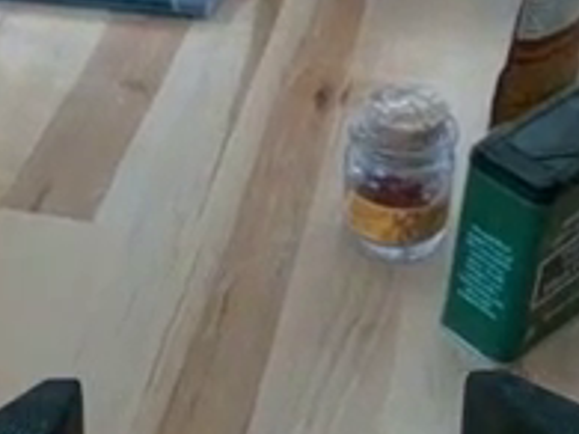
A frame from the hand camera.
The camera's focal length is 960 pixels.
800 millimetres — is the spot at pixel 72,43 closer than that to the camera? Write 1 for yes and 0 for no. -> 1
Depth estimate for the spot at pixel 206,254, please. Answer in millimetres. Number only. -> 386
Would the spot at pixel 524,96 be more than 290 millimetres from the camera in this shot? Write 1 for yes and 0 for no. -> 1
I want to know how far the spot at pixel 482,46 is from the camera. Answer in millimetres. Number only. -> 495
